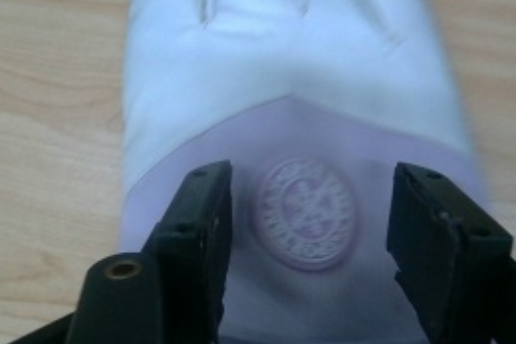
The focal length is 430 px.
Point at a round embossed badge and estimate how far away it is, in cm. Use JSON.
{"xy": [302, 207], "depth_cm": 9.7}
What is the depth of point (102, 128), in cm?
16.4
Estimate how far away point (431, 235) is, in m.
0.079
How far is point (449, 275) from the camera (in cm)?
7.3
